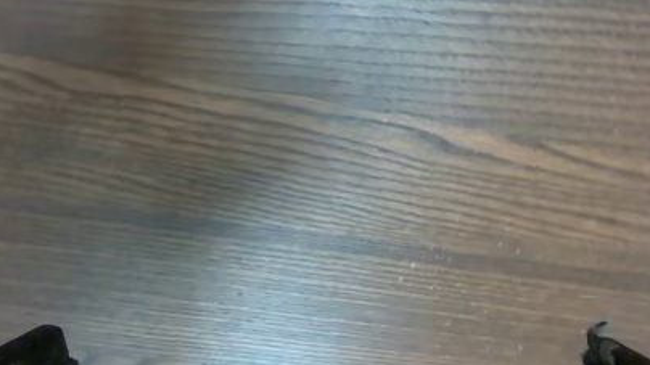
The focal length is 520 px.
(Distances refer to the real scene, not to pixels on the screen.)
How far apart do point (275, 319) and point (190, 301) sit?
5.0 cm

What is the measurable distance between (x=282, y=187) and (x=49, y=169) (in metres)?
0.12

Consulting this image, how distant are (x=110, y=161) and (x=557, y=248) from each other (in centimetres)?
25.9

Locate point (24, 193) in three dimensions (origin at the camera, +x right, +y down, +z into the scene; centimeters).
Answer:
(-15.3, 0.6, 26.7)

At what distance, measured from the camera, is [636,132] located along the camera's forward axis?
0.30 metres

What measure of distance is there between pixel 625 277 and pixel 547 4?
7.04 inches

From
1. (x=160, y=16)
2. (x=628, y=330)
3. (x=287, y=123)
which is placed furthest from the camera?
(x=628, y=330)

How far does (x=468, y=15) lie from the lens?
26.5 centimetres

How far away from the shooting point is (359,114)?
0.900 feet

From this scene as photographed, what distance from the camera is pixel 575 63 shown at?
27.9 cm

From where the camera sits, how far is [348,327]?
31.3 cm

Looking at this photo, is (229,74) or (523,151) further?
(523,151)

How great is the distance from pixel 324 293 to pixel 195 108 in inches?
5.00

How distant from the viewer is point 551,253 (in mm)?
314

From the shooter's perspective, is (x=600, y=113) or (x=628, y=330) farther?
(x=628, y=330)

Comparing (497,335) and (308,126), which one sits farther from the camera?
(497,335)

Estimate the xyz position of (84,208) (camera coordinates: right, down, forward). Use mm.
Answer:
(-125, 13, 273)

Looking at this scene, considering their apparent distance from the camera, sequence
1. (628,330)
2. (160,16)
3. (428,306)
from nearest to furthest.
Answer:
1. (160,16)
2. (428,306)
3. (628,330)

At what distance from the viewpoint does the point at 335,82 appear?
267 mm

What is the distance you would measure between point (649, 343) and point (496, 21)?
241 mm

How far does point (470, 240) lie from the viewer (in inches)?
12.00

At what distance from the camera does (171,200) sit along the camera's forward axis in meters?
0.28

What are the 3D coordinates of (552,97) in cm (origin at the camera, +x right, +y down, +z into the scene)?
(12.5, -4.7, 28.3)
